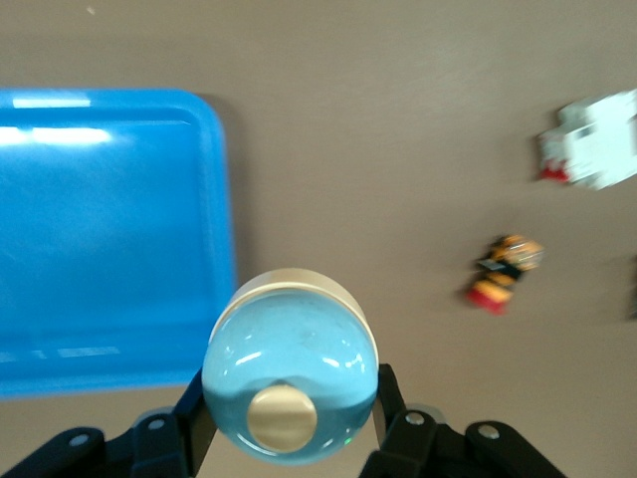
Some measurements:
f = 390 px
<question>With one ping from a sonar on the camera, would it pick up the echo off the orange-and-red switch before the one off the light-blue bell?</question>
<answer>no</answer>
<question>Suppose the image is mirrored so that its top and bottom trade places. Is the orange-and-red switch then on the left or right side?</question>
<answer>right</answer>
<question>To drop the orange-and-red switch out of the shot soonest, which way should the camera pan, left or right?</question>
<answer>left</answer>
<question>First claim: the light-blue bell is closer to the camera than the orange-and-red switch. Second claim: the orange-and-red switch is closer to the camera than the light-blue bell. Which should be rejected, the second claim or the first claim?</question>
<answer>the second claim</answer>
